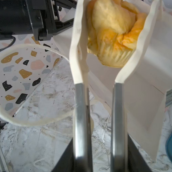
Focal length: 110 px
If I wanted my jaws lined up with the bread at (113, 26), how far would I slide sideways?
right 13mm
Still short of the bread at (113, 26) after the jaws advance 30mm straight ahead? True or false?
true
